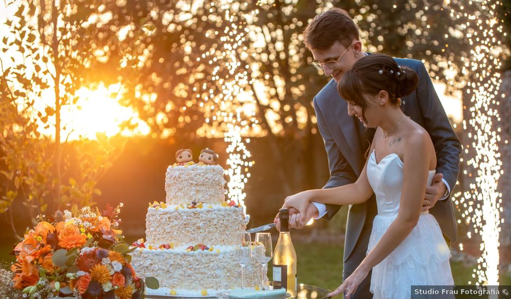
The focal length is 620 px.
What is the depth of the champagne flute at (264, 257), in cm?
378.7
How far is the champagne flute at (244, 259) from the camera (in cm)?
386.1
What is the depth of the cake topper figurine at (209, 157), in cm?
477.7
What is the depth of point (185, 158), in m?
4.88
